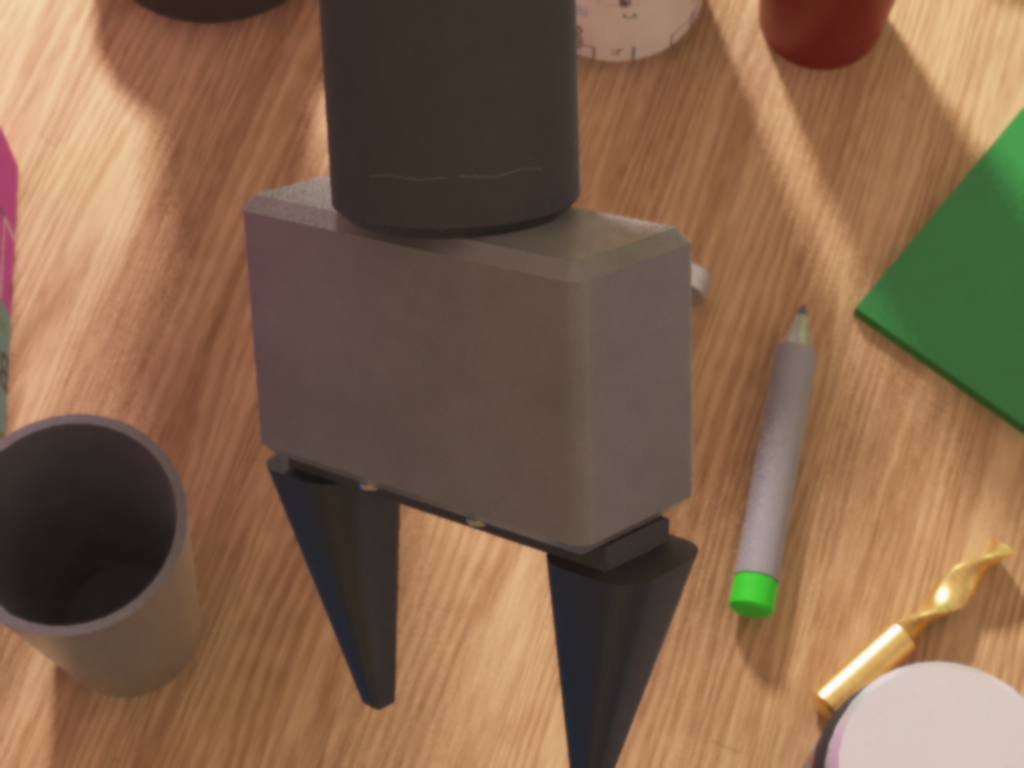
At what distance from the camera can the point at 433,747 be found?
2.220 feet

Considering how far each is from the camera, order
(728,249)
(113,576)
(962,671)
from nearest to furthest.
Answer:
(962,671), (113,576), (728,249)

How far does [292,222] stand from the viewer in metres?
0.463

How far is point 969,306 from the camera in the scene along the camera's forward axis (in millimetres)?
734

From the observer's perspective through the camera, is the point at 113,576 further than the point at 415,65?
Yes

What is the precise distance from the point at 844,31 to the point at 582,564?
0.366 meters

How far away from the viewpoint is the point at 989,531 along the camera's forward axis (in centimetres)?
70.7

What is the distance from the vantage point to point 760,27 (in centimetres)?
78.7

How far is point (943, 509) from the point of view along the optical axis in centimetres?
71.0

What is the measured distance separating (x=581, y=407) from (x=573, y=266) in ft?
0.095

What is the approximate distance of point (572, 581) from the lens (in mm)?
441

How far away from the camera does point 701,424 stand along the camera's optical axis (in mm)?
722

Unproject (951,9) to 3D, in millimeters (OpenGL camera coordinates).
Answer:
(167, 142, -791)

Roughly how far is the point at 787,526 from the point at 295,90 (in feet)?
0.810

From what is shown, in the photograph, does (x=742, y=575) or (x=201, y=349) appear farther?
(x=201, y=349)

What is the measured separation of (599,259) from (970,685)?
211 mm

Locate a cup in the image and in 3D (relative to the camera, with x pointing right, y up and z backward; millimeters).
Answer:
(97, 553), at (-136, -56, -685)

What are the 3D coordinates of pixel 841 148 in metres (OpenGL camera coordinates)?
(0.121, 0.087, -0.767)
